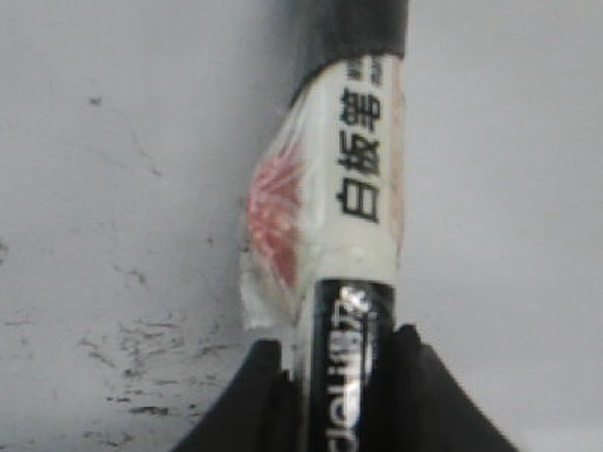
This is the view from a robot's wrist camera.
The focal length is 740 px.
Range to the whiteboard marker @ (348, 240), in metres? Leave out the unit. 0.119
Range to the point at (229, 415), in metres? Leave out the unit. 0.097
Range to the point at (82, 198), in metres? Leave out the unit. 0.162
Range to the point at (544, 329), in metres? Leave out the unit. 0.173
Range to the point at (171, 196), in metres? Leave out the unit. 0.162
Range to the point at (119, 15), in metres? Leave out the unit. 0.149
